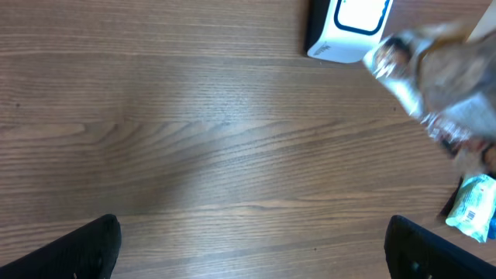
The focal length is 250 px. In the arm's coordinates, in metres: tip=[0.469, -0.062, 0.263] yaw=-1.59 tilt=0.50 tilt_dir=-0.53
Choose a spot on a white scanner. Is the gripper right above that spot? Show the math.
White scanner: pixel (349, 28)
Where the gripper would land: (198, 158)
Gap right in the picture ~ 0.188 m
Gap up in the picture ~ 0.177 m
Picture right, in the arm's axes = (cos(yaw), sin(yaw)) = (cos(-1.59), sin(-1.59)) = (-0.019, -1.000)
Picture up, in the arm's axes = (-sin(yaw), cos(yaw)) = (1.000, -0.019)
Move = gap right * picture right + gap up * picture up = 0.188 * (-0.019, -1.000) + 0.177 * (1.000, -0.019) = (0.173, -0.191) m
Target = tip + move = (0.469, -0.062) + (0.173, -0.191) = (0.642, -0.253) m
Length of the move = sqrt(0.173**2 + (-0.191)**2) = 0.258 m
Lined up (within 0.02 m)? 0.258 >= 0.02, so no
